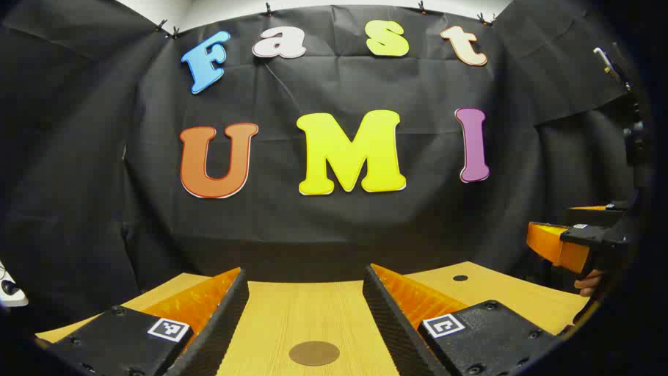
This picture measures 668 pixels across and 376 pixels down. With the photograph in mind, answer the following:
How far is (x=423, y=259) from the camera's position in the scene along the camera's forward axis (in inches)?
29.69

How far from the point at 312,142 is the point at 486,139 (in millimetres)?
638

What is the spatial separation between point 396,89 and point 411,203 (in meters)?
0.445

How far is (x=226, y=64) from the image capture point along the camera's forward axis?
0.670 meters

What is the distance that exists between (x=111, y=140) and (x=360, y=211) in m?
0.886

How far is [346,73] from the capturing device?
0.709m

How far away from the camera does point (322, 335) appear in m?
0.400

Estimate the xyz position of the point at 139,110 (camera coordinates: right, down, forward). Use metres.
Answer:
(-0.697, -0.313, 0.587)

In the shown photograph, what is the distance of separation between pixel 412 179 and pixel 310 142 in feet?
1.169

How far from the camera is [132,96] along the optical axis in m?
0.566

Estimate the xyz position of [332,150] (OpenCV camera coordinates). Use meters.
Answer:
(-0.002, -0.128, 0.709)

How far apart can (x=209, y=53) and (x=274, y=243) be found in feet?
2.739

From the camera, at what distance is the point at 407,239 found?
2.439 feet

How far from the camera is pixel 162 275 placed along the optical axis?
624 mm

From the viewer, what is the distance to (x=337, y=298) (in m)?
0.593

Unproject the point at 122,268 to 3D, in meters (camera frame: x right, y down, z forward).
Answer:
(-0.687, 0.328, 0.494)

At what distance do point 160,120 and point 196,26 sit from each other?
1.756 feet

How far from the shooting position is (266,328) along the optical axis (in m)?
0.414
